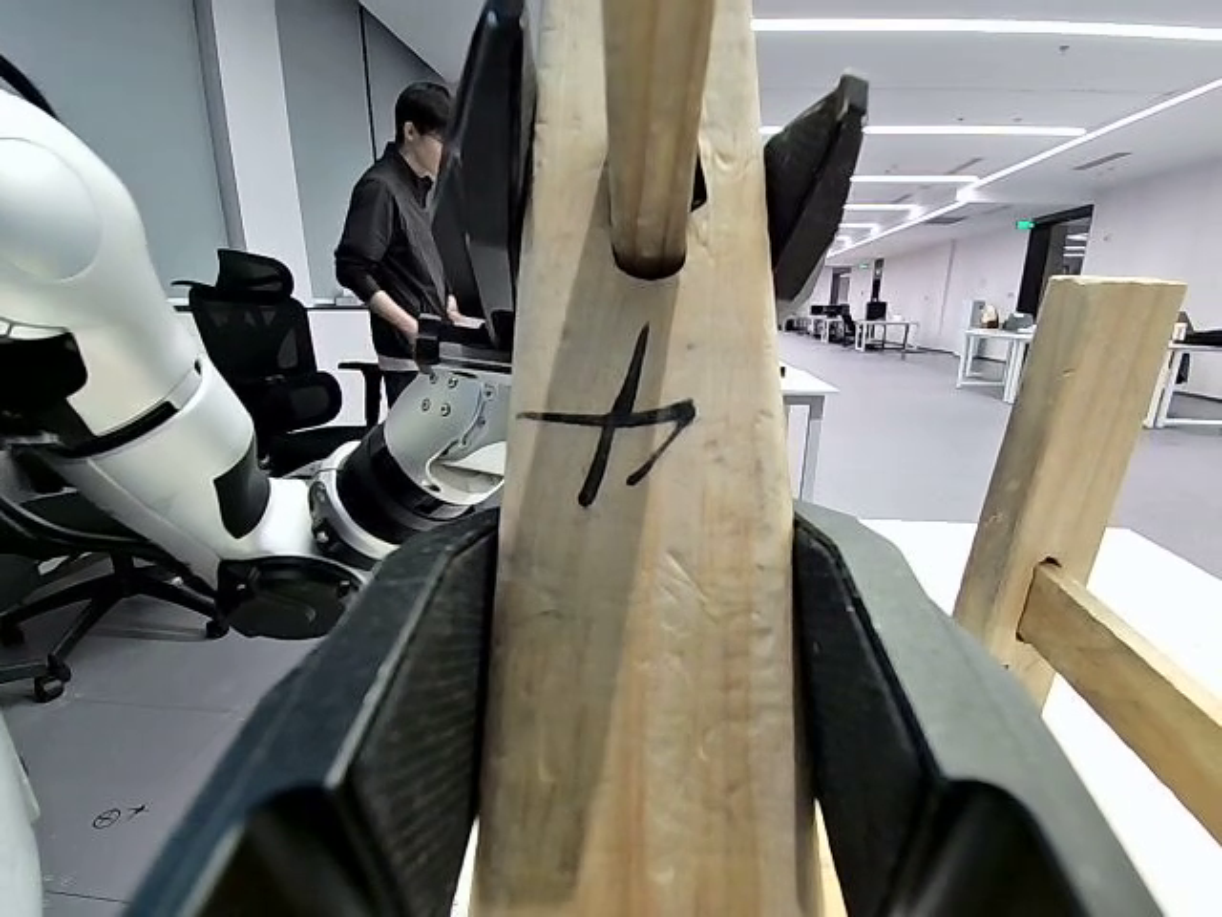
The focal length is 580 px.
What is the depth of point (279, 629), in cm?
32.7
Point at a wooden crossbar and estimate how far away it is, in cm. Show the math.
Position in the image: (657, 115)
Edges: (608, 140), (697, 140)
Size in the image = 697 − 608 = 89 px
Physical size ≈ 1.1 cm
Depth = focal length × physical size / size in the image = 580 × 1.1 / 89 = 7.2 cm
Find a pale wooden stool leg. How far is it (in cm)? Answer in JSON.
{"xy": [631, 631], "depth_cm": 7.5}
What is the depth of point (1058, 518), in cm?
21.1
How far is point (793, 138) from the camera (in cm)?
9.6
